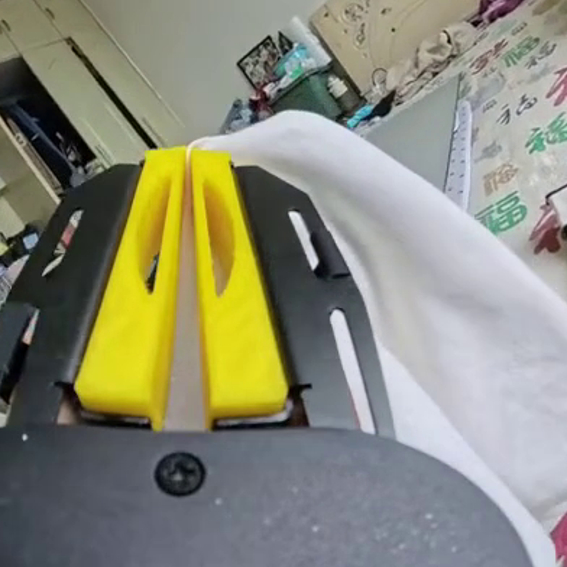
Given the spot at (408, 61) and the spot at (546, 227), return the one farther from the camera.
The spot at (408, 61)

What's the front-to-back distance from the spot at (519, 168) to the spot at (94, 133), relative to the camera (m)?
~2.08 metres

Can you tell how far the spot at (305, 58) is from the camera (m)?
~2.30 metres

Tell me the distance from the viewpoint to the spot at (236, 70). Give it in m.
~2.90 metres

